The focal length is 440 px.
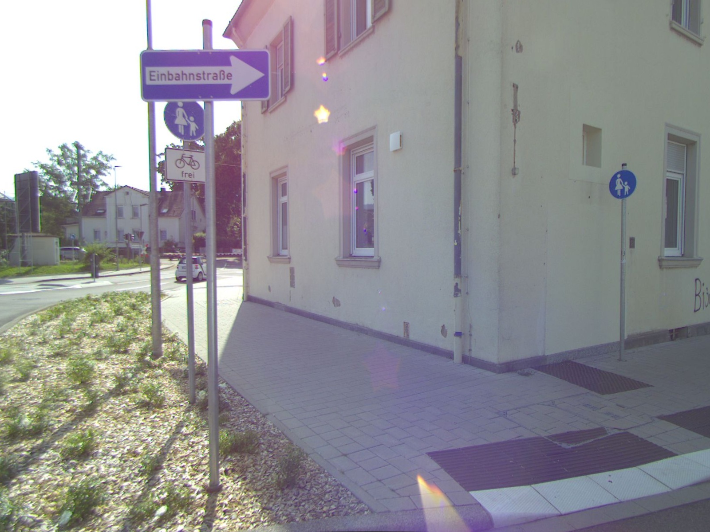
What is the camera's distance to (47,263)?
33.5 meters

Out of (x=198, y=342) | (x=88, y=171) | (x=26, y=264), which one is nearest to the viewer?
(x=198, y=342)

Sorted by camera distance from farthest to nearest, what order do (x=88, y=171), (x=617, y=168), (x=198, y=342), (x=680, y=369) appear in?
(x=88, y=171) → (x=198, y=342) → (x=617, y=168) → (x=680, y=369)

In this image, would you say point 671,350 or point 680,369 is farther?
point 671,350

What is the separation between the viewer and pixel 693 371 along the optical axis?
18.5 ft

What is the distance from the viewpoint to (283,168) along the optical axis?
1154 centimetres

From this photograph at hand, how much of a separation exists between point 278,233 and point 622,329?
8.89 metres

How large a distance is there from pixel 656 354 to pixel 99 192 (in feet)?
258

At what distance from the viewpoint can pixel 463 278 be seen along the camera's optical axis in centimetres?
602

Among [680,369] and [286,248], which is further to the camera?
[286,248]

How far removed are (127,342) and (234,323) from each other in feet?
8.87

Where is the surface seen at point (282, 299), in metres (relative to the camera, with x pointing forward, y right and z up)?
(11.93, -1.95, -0.88)

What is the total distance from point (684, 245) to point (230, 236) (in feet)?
244

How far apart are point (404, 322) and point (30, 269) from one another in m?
33.6

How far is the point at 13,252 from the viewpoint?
1361 inches

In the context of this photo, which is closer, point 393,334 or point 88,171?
point 393,334

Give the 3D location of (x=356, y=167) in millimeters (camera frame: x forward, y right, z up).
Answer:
(9085, 26, 1970)

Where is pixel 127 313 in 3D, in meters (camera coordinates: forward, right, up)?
(10.80, -5.49, -1.10)

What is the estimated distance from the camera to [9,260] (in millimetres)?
34415

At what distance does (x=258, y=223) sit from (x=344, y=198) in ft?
16.9

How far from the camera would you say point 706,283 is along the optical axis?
29.0 ft

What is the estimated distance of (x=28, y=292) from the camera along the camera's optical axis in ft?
61.2

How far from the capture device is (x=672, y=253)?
8.14 m
